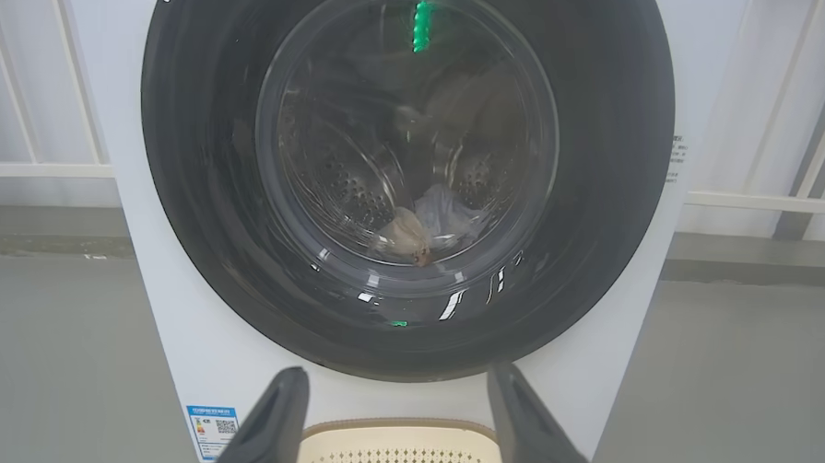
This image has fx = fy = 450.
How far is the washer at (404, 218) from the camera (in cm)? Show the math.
Physical size ≈ 57.1 cm
Endpoints: (126, 218), (676, 218)
Apparent size = 676 - 126 = 550 px
Distance from the camera = focal length × physical size / apparent size = 450 × 57.1 / 550 = 46.7 cm
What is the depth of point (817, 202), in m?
1.335
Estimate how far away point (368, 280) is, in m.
0.512
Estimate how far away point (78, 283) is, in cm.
109.3
